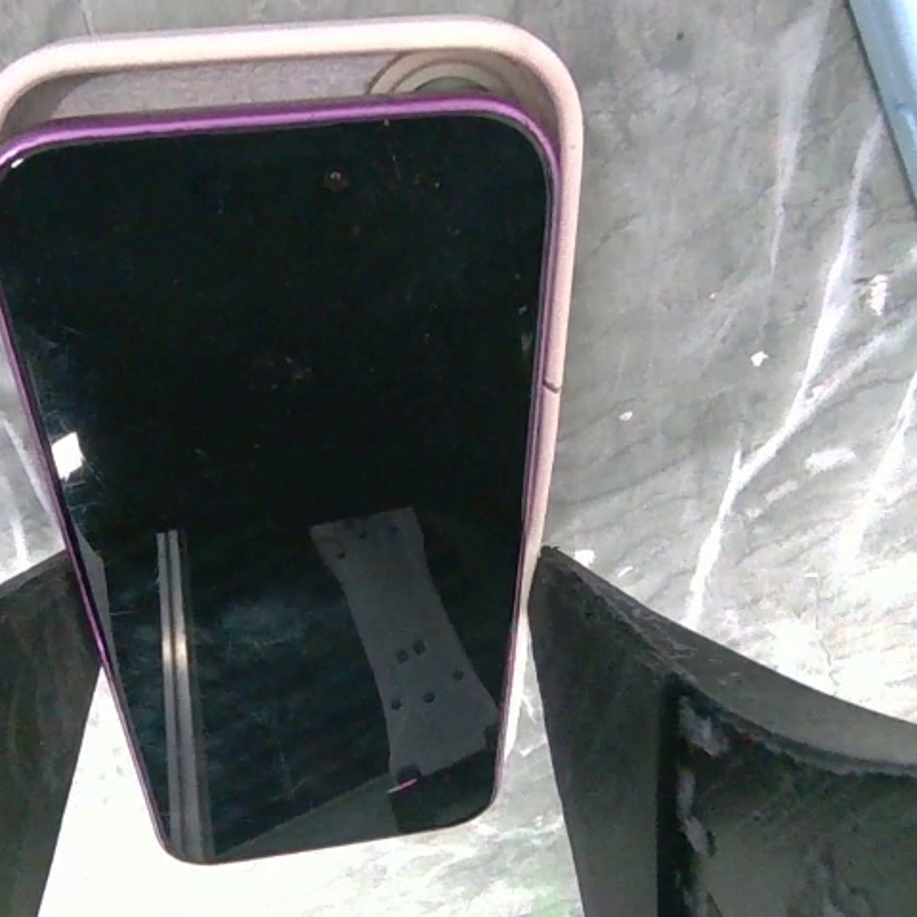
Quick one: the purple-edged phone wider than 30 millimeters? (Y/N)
Y
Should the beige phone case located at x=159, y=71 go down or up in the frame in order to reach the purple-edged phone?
down
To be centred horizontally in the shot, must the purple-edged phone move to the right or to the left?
right
